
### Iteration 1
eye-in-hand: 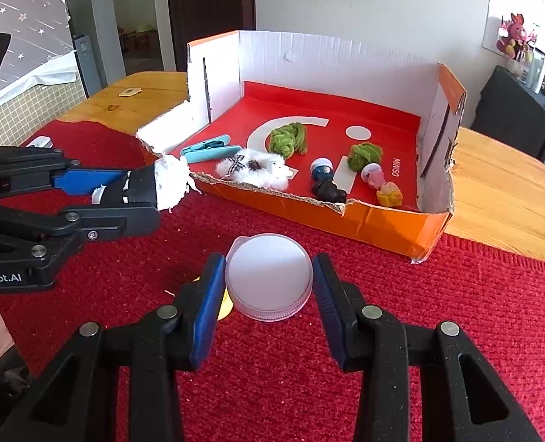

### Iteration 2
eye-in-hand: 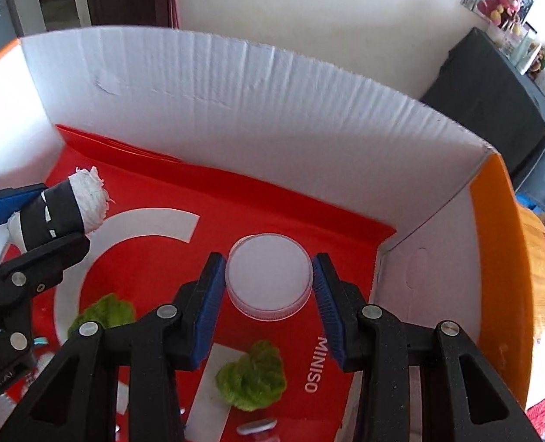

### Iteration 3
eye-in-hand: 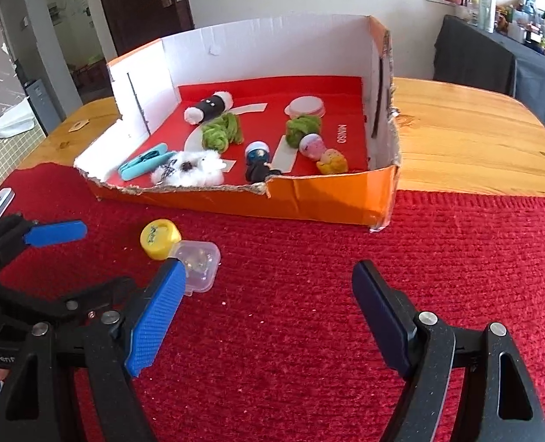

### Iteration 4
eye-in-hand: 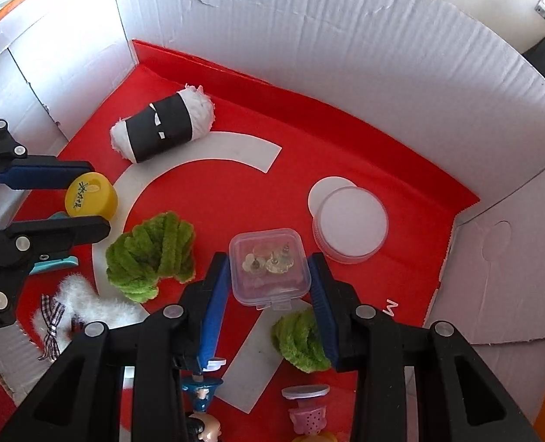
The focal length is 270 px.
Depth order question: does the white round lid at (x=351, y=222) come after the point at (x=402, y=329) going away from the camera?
Yes
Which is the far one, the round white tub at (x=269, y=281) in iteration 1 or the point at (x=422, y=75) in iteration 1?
It would be the point at (x=422, y=75) in iteration 1.
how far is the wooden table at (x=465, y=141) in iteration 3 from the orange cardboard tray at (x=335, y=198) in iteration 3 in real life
approx 0.210 m
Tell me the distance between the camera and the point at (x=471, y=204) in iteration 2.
Roughly 0.097 m from the viewpoint.
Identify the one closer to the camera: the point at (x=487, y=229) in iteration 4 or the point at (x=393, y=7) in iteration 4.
It's the point at (x=393, y=7) in iteration 4.
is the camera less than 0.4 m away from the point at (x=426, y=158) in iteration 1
Yes
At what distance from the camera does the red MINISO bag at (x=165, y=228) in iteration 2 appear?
I'd estimate 0.162 m.
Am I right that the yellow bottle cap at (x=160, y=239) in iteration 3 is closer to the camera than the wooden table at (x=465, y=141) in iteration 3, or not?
Yes
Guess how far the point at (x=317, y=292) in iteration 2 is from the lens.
Depth: 0.105 m.
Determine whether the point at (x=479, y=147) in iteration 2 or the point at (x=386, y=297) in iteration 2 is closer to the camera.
The point at (x=479, y=147) in iteration 2 is closer.
